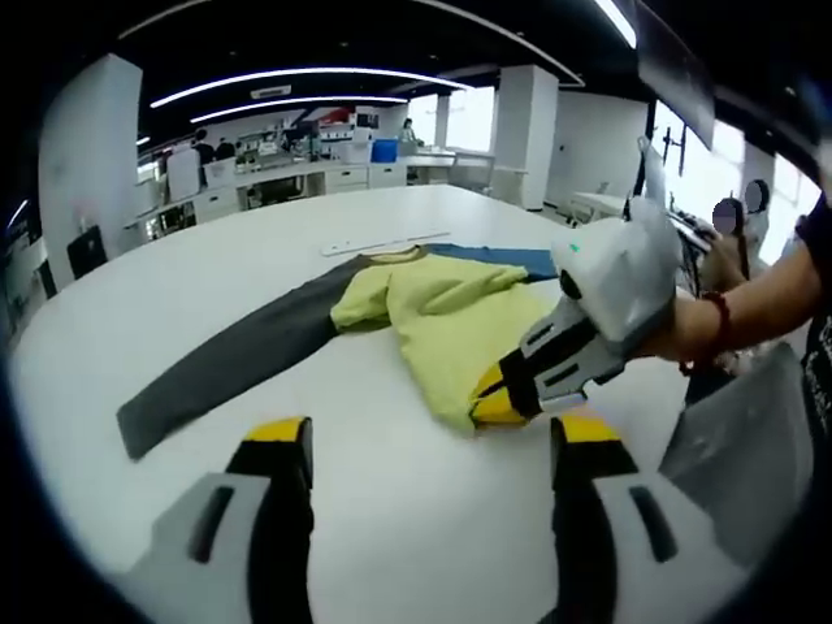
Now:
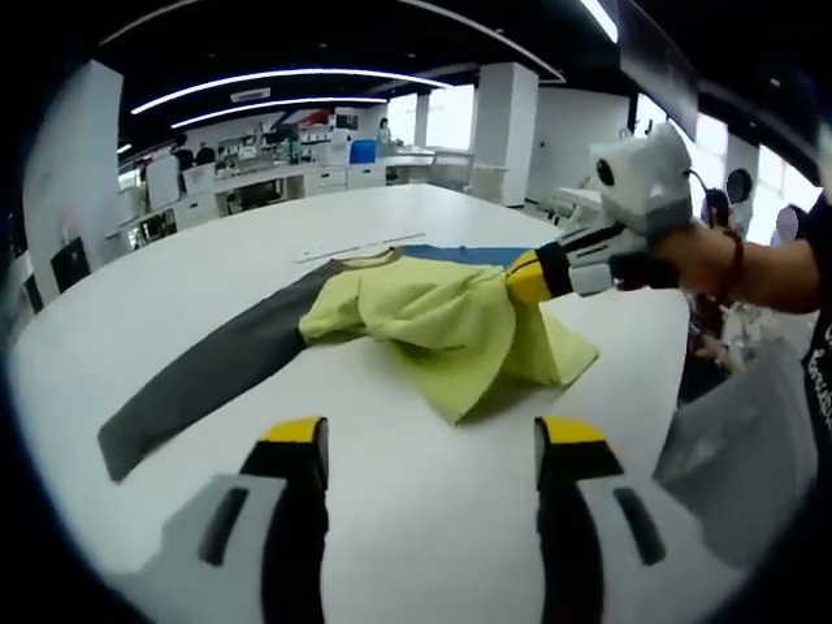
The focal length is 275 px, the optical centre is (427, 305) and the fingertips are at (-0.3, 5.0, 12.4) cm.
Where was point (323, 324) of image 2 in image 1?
[354, 313]
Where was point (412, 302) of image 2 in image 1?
[438, 296]
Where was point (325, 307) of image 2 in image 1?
[356, 298]
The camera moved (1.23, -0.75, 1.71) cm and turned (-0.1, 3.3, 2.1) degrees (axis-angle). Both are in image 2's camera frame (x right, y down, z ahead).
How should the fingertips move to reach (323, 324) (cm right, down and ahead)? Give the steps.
Match in image 1: (354, 313)
Lens distortion: too large to triangulate
Estimated depth ~ 28.6 cm
Right of the camera ~ -11.5 cm
Down from the camera ~ 2.1 cm
From the fingertips = (right, down, depth) - fingertips = (-11.5, 2.1, 28.6) - (-0.3, 5.0, 12.4) = (-11.2, -2.9, 16.2) cm
Between the fingers? no
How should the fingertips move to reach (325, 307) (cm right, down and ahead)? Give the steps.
Match in image 1: (356, 298)
Lens distortion: too large to triangulate
Estimated depth ~ 32.3 cm
Right of the camera ~ -12.6 cm
Down from the camera ~ 0.2 cm
From the fingertips = (right, down, depth) - fingertips = (-12.6, 0.2, 32.3) - (-0.3, 5.0, 12.4) = (-12.3, -4.8, 19.9) cm
Between the fingers? no
